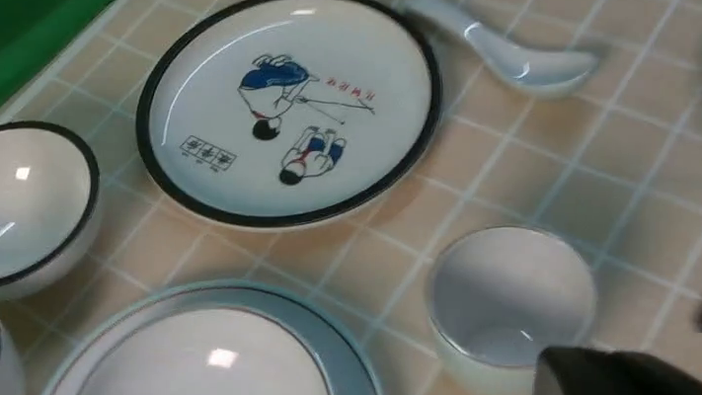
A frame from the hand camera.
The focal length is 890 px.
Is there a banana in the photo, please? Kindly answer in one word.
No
Distance from camera to the small black-rimmed bowl seen at (2, 207) minus distance to point (177, 384): what is it?
~7.4 cm
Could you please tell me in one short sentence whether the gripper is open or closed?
It isn't possible to tell, as only a dark, blurry part that may be the gripper shows at the edge.
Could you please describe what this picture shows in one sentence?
Several pieces of crockery, including a black-rimmed plate with a cartoon of two figures, bowls or cups, another plate and a spoon, sit on a beige tile-patterned surface.
